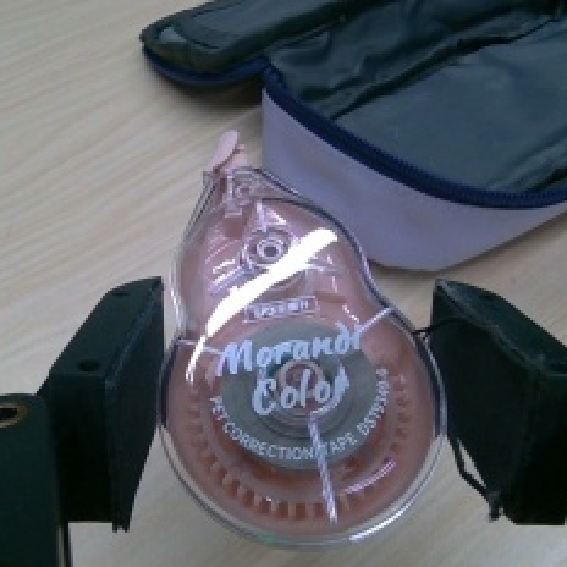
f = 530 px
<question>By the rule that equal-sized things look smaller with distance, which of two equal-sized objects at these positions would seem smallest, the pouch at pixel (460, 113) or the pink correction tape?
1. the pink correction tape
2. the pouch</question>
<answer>2</answer>
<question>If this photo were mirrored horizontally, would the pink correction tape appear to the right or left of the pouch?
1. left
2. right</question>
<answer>2</answer>
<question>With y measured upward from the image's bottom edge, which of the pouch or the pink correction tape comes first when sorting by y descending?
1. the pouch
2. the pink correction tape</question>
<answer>1</answer>
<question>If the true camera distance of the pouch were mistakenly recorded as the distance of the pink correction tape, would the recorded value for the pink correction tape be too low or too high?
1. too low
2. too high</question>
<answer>2</answer>
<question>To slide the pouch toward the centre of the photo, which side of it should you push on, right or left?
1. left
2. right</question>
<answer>2</answer>
